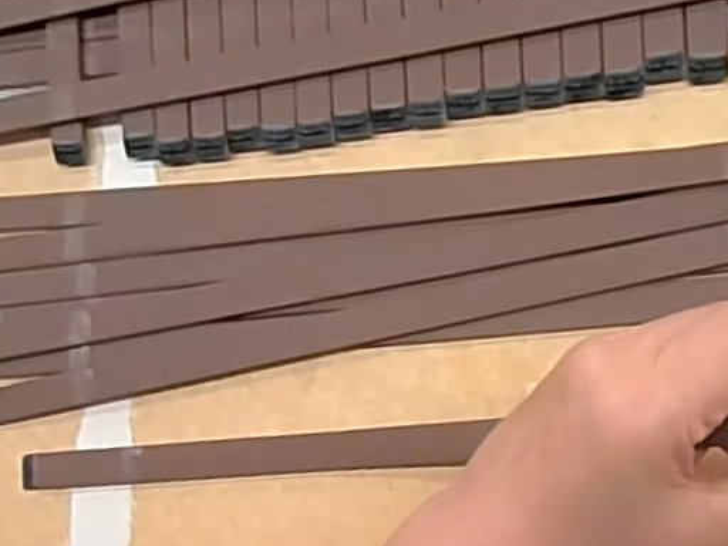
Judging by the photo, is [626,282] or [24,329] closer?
[626,282]

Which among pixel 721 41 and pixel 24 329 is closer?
pixel 721 41

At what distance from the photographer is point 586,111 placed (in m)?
0.370

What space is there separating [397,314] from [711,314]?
14.9 centimetres

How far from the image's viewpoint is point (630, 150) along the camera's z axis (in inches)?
14.06

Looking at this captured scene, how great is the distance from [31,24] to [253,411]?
7.80 inches

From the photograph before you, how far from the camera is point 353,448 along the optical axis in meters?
0.369

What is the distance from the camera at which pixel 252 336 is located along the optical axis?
0.391 meters

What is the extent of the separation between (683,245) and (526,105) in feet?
0.276

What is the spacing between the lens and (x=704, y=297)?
0.340 m

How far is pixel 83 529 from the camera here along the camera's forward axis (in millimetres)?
391

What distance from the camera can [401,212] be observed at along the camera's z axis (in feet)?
1.251

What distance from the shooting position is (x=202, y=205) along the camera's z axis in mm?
410

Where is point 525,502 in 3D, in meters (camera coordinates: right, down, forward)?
(0.048, 0.069, 0.263)

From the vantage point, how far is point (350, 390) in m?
0.374

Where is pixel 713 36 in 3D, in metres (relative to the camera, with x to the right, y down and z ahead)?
(0.134, -0.089, 0.355)

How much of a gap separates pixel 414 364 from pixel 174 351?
0.104 meters

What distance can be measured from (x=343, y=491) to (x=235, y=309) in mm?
91

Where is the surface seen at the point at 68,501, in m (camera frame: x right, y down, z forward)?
(-0.126, 0.099, 0.396)

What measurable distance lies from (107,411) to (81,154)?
11.4cm
